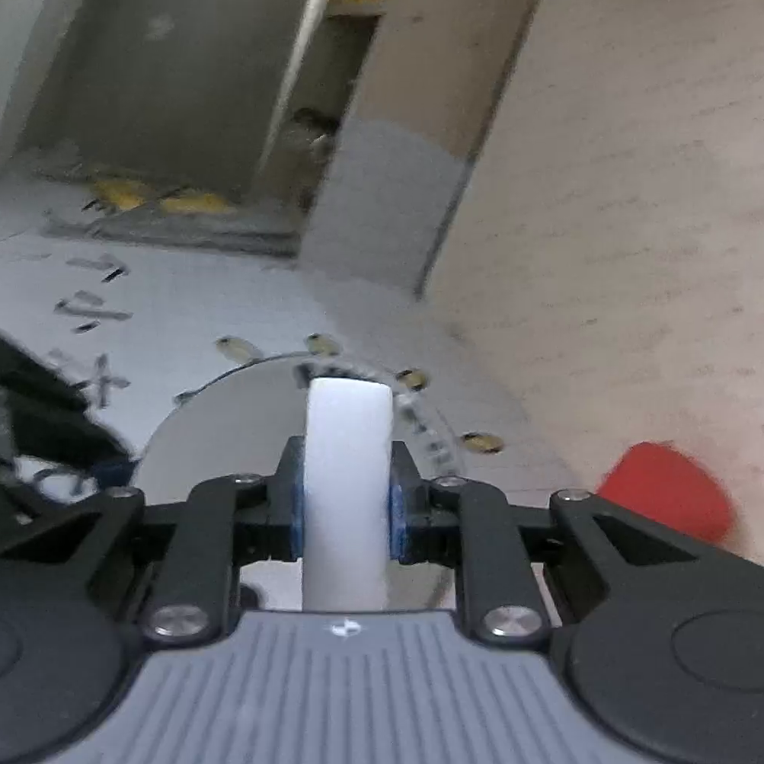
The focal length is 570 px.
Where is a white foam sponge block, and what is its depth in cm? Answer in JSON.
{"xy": [357, 548], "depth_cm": 9.8}
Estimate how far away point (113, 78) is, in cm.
58.3
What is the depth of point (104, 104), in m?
0.595
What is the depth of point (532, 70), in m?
0.469
